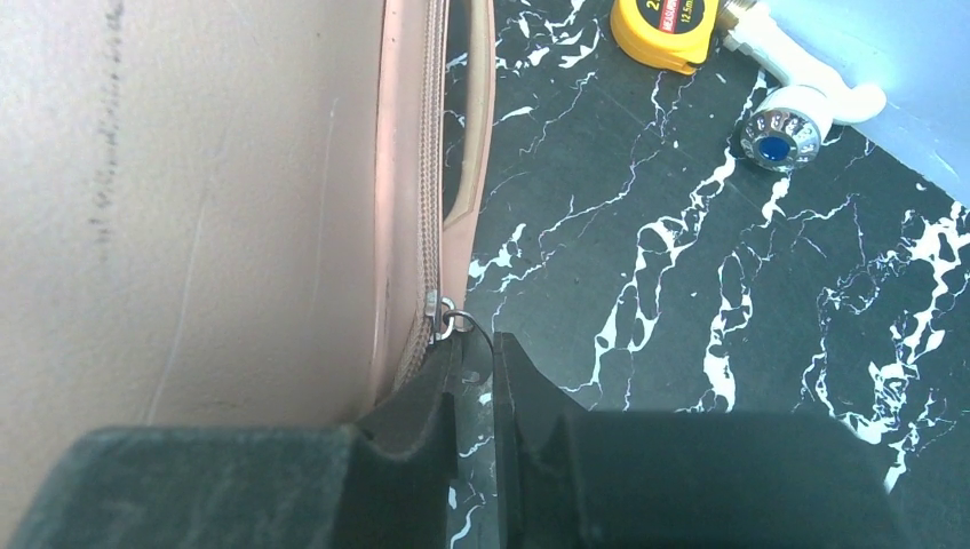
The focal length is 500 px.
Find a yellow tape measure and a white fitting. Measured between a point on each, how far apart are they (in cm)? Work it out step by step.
Yellow tape measure: pixel (661, 28), depth ≈ 27.0 cm
White fitting: pixel (756, 37), depth ≈ 27.6 cm
Offset in the image plane ≈ 5.6 cm
Depth offset = 27.6 - 27.0 = 0.6 cm
Total distance = sqrt(offset in the image plane^2 + depth offset^2) = sqrt(5.6^2 + 0.6^2) = 5.6 cm
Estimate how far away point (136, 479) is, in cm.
3.2
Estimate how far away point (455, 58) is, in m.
0.269
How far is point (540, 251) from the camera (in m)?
0.260
